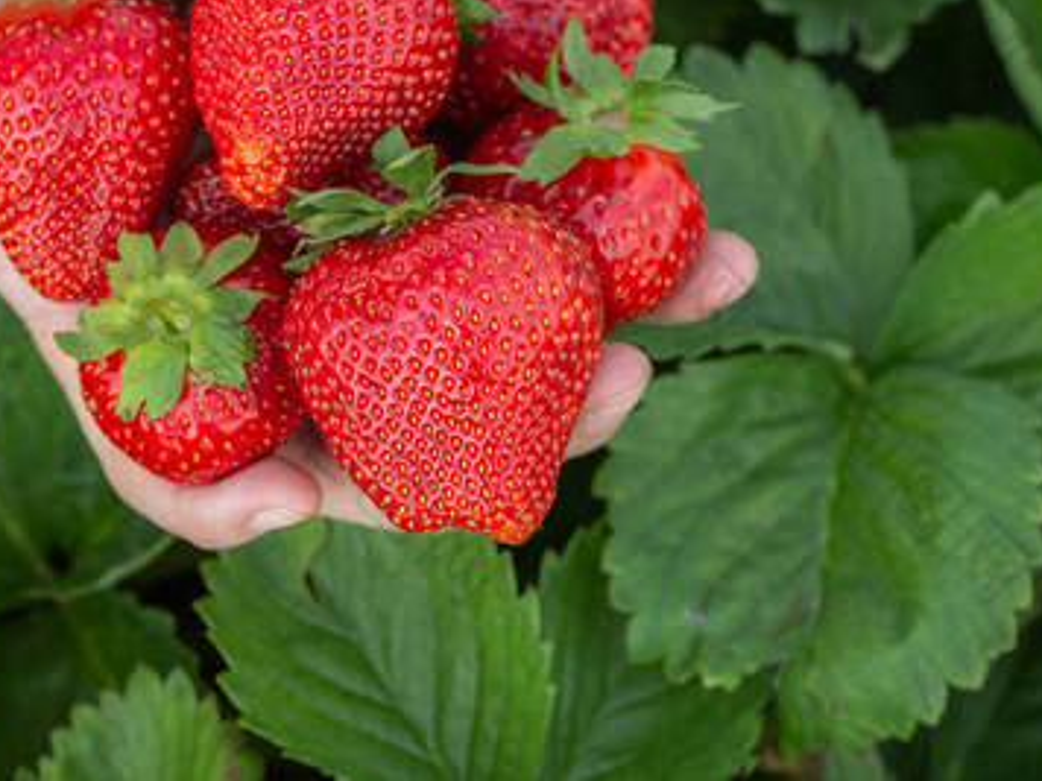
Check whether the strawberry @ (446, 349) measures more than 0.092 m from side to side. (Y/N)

N.

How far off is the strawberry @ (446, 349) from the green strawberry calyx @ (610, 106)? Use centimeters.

Approx. 4.7 cm.

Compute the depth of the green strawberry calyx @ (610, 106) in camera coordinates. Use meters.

Approx. 0.404 m.

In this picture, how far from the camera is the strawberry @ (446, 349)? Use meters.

Approx. 0.389 m.

